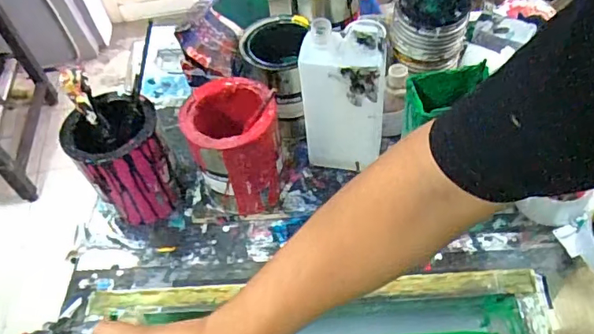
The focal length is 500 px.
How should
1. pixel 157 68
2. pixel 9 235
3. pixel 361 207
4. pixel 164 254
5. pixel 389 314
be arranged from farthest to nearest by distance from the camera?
pixel 9 235 > pixel 157 68 > pixel 164 254 > pixel 389 314 > pixel 361 207

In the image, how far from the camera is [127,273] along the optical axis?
0.65 meters

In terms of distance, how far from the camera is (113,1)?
2166 millimetres

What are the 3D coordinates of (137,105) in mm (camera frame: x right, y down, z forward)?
(-194, -76, 633)

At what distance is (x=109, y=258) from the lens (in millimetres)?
667

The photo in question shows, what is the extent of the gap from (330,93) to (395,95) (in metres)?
0.14

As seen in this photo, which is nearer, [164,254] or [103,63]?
[164,254]

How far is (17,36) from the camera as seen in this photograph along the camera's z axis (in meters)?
1.85

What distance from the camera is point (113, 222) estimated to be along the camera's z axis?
697 millimetres

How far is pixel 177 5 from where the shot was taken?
7.540 feet

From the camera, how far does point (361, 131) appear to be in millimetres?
620

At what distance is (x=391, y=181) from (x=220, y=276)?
1.074 feet

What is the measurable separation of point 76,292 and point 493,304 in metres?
0.50

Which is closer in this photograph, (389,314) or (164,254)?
(389,314)

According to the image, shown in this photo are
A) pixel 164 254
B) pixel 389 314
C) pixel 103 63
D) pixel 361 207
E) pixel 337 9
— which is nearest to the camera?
pixel 361 207

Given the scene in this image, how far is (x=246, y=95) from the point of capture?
0.60 m

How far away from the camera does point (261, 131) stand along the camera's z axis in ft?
1.86

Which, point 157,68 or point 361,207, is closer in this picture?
point 361,207

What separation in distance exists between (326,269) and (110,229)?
391 mm

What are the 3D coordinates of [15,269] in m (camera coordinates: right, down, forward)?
(-0.936, 0.341, 1.794)

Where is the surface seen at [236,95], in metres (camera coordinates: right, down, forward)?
(-0.070, -0.086, 0.603)

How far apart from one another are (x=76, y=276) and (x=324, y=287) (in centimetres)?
38.4

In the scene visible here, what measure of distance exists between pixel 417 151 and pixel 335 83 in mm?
202
